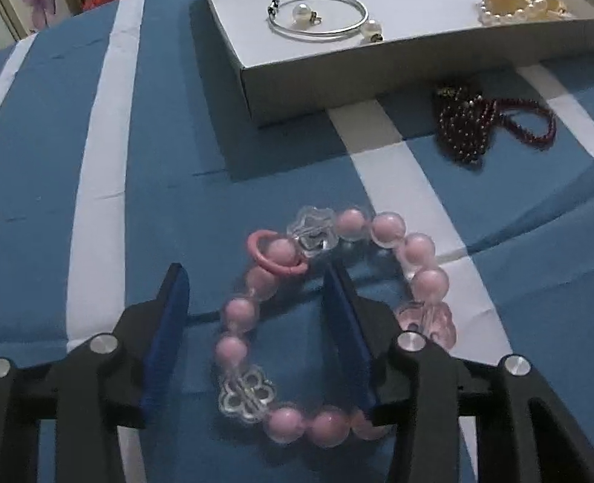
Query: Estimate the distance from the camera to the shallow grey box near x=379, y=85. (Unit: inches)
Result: 6.6 inches.
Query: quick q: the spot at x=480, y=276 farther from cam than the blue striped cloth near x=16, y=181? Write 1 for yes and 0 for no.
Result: 0
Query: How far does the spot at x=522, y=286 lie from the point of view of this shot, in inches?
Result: 4.9 inches.
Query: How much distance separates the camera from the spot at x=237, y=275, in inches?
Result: 5.3 inches.
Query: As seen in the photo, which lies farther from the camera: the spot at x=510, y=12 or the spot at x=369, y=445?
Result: The spot at x=510, y=12.
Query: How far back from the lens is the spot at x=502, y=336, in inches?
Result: 4.6 inches.
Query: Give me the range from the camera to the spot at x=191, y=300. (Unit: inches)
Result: 5.2 inches.
